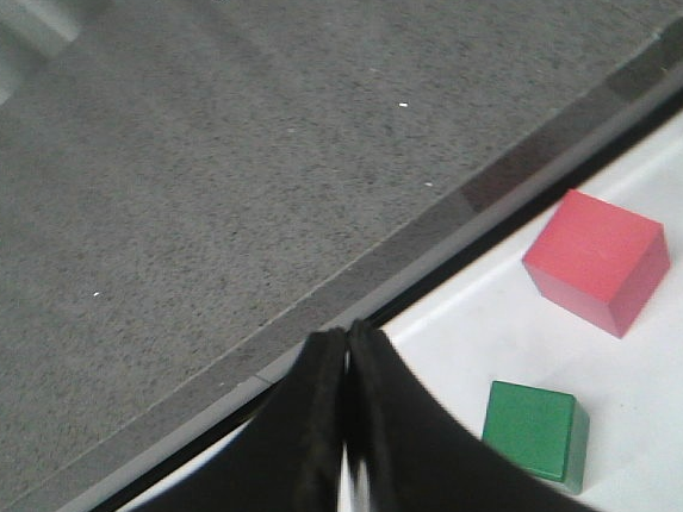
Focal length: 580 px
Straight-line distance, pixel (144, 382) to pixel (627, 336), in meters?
approx. 0.345 meters
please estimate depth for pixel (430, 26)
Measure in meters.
approx. 0.469 meters
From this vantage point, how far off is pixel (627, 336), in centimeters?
approx. 38.5 centimeters
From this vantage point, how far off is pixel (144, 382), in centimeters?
approx. 45.1 centimeters
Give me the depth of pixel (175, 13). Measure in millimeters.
approx. 722 millimeters
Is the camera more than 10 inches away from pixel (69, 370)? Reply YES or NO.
YES
